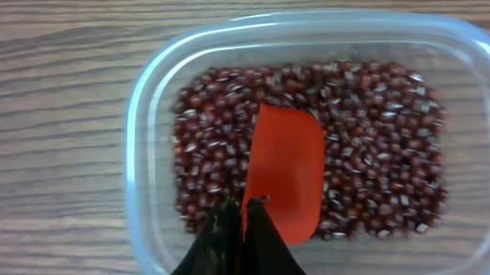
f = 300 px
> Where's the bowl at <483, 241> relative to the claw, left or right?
Right
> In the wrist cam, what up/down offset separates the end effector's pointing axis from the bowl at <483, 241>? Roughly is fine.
Down by 3 inches
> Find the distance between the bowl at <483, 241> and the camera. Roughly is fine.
About 7 inches
